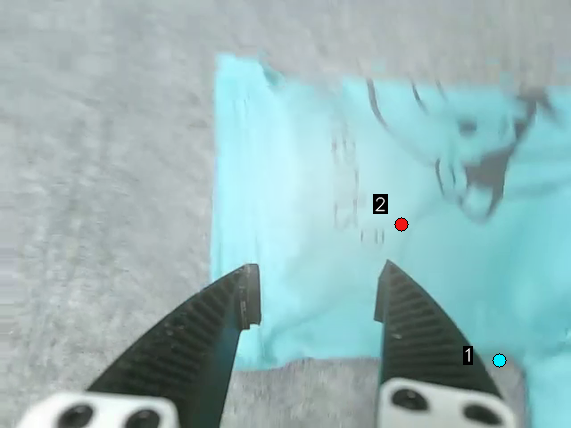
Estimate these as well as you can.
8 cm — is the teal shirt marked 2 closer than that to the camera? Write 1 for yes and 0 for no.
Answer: 0
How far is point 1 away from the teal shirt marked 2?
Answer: 10.1 cm
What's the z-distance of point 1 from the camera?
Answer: 22.4 cm
